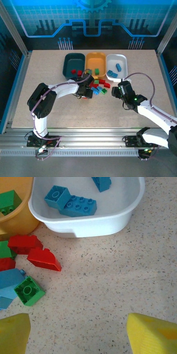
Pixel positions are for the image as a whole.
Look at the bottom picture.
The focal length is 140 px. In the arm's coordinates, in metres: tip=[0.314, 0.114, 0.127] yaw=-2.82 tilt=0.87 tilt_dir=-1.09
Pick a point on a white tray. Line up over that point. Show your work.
White tray: pixel (104, 221)
Going straight down, the gripper lands at: (93, 324)
Offset right in the image ~ 0.027 m
Offset up in the image ~ 0.124 m
Image right, in the arm's axes = (cos(yaw), sin(yaw)) = (cos(-2.82), sin(-2.82)) = (-0.949, -0.316)
Image up, in the arm's axes = (-sin(yaw), cos(yaw)) = (0.316, -0.949)
Move = offset right * image right + offset up * image up = 0.027 * (-0.949, -0.316) + 0.124 * (0.316, -0.949) = (0.014, -0.126) m
Goal = tip + move = (0.314, 0.114) + (0.014, -0.126) = (0.328, -0.012) m
Length of the move = sqrt(0.014**2 + (-0.126)**2) = 0.127 m
Lined up before the move (within 0.02 m)? 0.127 >= 0.02, so no
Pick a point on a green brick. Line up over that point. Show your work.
Green brick: pixel (29, 291)
Going straight down, the gripper lands at: (93, 324)
Offset right in the image ~ -0.094 m
Offset up in the image ~ 0.048 m
Image right, in the arm's axes = (cos(yaw), sin(yaw)) = (cos(-2.82), sin(-2.82)) = (-0.949, -0.316)
Image up, in the arm's axes = (-sin(yaw), cos(yaw)) = (0.316, -0.949)
Move = offset right * image right + offset up * image up = -0.094 * (-0.949, -0.316) + 0.048 * (0.316, -0.949) = (0.104, -0.016) m
Goal = tip + move = (0.314, 0.114) + (0.104, -0.016) = (0.418, 0.098) m
Length of the move = sqrt(0.104**2 + (-0.016)**2) = 0.105 m
Lined up before the move (within 0.02 m)? 0.105 >= 0.02, so no
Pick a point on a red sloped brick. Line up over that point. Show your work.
Red sloped brick: pixel (44, 259)
Going straight down, the gripper lands at: (93, 324)
Offset right in the image ~ -0.064 m
Offset up in the image ~ 0.089 m
Image right, in the arm's axes = (cos(yaw), sin(yaw)) = (cos(-2.82), sin(-2.82)) = (-0.949, -0.316)
Image up, in the arm's axes = (-sin(yaw), cos(yaw)) = (0.316, -0.949)
Move = offset right * image right + offset up * image up = -0.064 * (-0.949, -0.316) + 0.089 * (0.316, -0.949) = (0.089, -0.064) m
Goal = tip + move = (0.314, 0.114) + (0.089, -0.064) = (0.403, 0.050) m
Length of the move = sqrt(0.089**2 + (-0.064)**2) = 0.110 m
Lined up before the move (within 0.02 m)? 0.110 >= 0.02, so no
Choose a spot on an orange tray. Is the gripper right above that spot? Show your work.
Orange tray: pixel (13, 221)
Going straight down, the gripper lands at: (93, 324)
Offset right in the image ~ -0.110 m
Offset up in the image ~ 0.145 m
Image right, in the arm's axes = (cos(yaw), sin(yaw)) = (cos(-2.82), sin(-2.82)) = (-0.949, -0.316)
Image up, in the arm's axes = (-sin(yaw), cos(yaw)) = (0.316, -0.949)
Move = offset right * image right + offset up * image up = -0.110 * (-0.949, -0.316) + 0.145 * (0.316, -0.949) = (0.150, -0.103) m
Goal = tip + move = (0.314, 0.114) + (0.150, -0.103) = (0.464, 0.011) m
Length of the move = sqrt(0.150**2 + (-0.103)**2) = 0.182 m
Lined up (within 0.02 m)? 0.182 >= 0.02, so no
